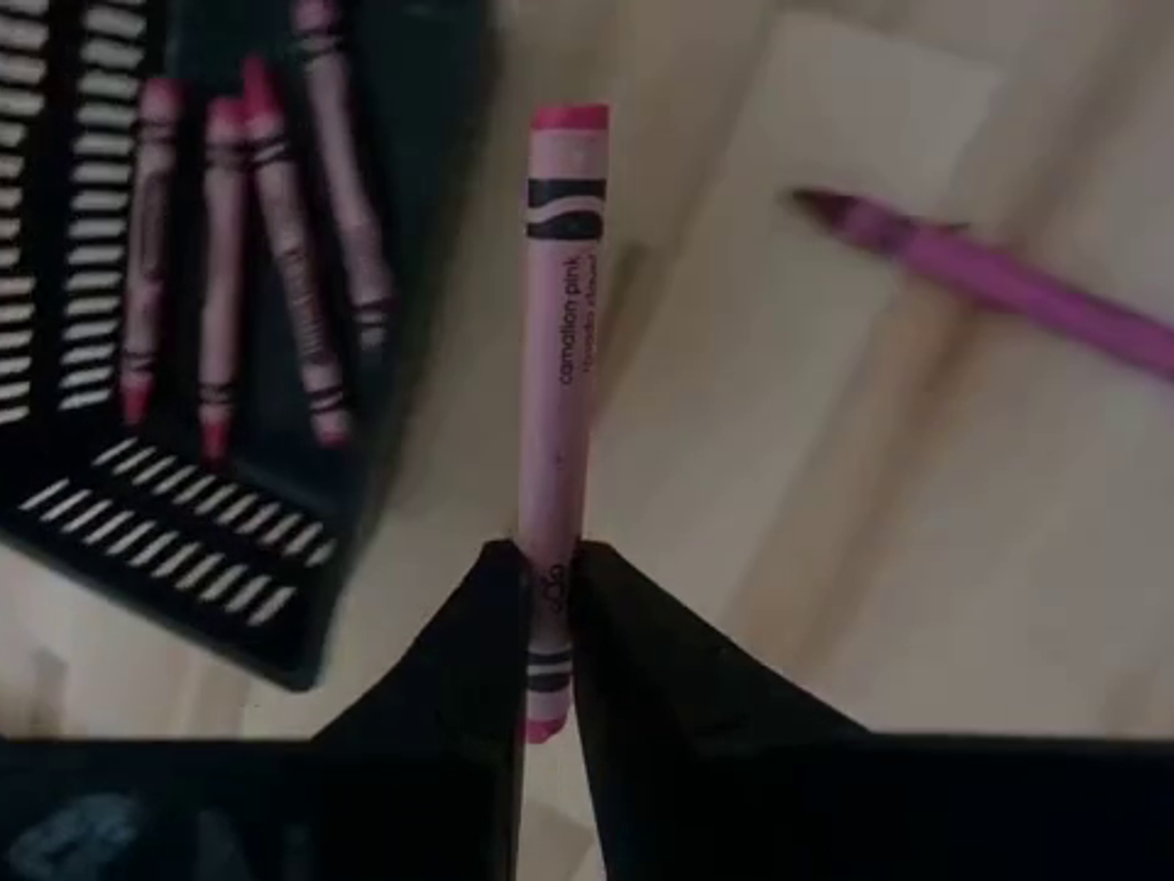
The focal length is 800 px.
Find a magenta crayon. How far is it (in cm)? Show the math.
Location: (265, 118)
Edge pixels: (250, 60), (335, 445)
Span in the image = √((335 − 250)² + (445 − 60)²) = 394 px
Actual span ≈ 9.3 cm
Distance from the camera = focal length × actual span ÷ span in the image = 800 × 9.3 ÷ 394 = 18.9 cm
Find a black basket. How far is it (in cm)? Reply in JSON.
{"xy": [216, 542], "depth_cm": 20.3}
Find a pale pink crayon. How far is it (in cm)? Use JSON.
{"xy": [358, 221], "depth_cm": 18.3}
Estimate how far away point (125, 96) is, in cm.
19.1
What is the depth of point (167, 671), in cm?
26.3
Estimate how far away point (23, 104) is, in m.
0.171
